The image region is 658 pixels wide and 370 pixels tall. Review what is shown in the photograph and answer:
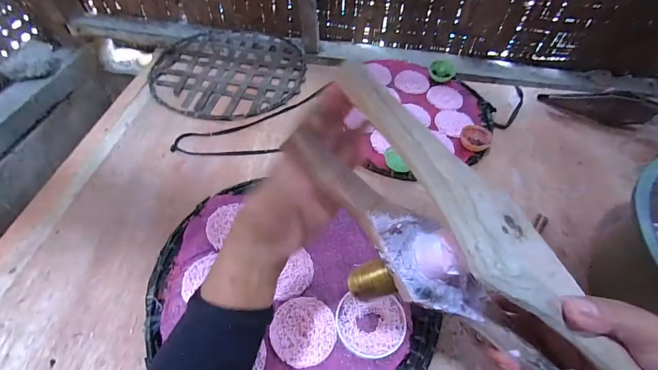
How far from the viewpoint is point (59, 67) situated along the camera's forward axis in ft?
2.708

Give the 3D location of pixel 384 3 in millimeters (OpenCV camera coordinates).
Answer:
(141, -459, 833)

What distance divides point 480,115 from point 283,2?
0.566 meters

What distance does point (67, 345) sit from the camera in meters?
0.411

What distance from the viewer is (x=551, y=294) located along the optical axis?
7.59 inches

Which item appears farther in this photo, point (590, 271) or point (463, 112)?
point (463, 112)

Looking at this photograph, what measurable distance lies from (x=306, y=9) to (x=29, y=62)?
0.673 m

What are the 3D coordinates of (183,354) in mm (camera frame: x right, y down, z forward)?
(-114, 133, 259)

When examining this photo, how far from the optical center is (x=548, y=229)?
22.58 inches

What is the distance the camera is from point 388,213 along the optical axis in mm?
245

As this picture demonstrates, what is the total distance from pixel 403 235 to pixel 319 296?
23.4cm

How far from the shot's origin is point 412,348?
1.319 feet

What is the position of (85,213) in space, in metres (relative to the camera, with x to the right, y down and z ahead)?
(-0.384, 0.046, 0.520)

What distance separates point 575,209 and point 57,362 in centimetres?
82.8

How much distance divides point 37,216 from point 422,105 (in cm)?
72.5

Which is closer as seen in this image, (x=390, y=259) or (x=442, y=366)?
(x=390, y=259)

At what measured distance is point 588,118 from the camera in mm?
709

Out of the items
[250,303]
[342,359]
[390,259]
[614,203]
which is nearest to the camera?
[390,259]

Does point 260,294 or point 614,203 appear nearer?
point 260,294

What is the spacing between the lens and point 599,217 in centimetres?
58.4

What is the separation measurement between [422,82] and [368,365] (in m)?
0.605

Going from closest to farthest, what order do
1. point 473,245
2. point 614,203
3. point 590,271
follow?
point 473,245, point 590,271, point 614,203

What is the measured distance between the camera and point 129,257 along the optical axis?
0.486m
